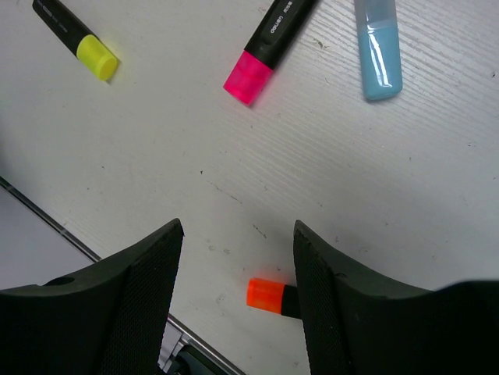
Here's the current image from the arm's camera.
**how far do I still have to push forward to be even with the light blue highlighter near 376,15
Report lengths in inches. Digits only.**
4.9

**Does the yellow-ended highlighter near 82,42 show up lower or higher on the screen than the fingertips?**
higher

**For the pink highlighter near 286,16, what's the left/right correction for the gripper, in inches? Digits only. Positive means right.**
1.2

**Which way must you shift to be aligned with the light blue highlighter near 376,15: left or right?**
right

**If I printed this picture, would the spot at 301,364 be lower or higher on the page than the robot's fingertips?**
lower

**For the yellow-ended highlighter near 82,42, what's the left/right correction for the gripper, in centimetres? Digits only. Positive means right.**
-14.6

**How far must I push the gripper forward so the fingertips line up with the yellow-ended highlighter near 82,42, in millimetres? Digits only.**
193

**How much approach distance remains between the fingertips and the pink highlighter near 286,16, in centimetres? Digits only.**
14.4

